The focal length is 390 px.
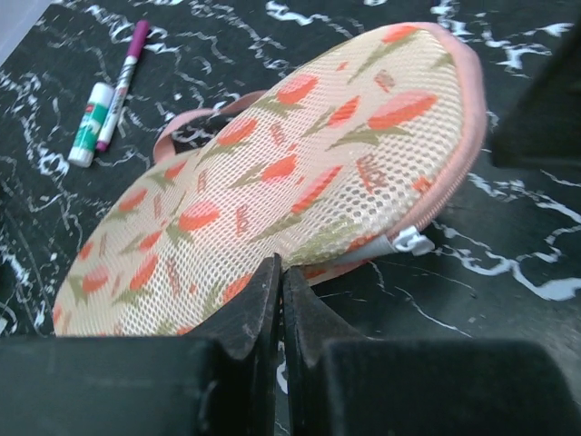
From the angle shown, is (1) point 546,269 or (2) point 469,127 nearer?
(2) point 469,127

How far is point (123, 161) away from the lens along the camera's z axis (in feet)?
1.20

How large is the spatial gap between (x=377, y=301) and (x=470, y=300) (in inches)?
2.30

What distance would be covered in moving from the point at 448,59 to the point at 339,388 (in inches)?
6.18

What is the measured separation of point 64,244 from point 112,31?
0.24 meters

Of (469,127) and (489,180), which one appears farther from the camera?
(489,180)

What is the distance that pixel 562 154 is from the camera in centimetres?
11.4

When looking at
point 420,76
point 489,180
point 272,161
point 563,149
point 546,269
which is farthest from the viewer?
point 489,180

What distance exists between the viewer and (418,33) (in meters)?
0.17

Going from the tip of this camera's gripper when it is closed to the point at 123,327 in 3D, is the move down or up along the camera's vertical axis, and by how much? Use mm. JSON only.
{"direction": "down", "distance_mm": 39}

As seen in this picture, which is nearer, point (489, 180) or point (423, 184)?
point (423, 184)

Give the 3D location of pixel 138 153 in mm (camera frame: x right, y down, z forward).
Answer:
(-141, -60, 362)

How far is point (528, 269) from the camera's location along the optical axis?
24.4cm

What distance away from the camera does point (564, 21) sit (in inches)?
11.04

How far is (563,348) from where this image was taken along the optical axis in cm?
22.7

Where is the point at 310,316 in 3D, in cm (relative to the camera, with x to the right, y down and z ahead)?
(0.4, 2.3, 9.0)

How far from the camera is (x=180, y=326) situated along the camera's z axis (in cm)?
18.3

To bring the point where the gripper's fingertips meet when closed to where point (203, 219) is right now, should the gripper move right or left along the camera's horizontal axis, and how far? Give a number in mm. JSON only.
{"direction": "left", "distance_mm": 40}

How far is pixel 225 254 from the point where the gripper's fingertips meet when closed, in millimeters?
39

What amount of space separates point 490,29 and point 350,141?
0.709 ft

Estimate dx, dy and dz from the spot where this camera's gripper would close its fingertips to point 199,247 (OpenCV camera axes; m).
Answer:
(-0.041, -0.006, 0.041)

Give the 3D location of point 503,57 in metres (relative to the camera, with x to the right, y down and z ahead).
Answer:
(0.155, -0.117, 0.286)

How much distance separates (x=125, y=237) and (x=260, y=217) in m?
0.14

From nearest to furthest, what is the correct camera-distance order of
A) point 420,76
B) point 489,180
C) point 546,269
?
1. point 420,76
2. point 546,269
3. point 489,180

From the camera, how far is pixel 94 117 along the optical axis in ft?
1.21

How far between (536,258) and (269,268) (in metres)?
0.20

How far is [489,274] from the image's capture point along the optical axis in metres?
0.25
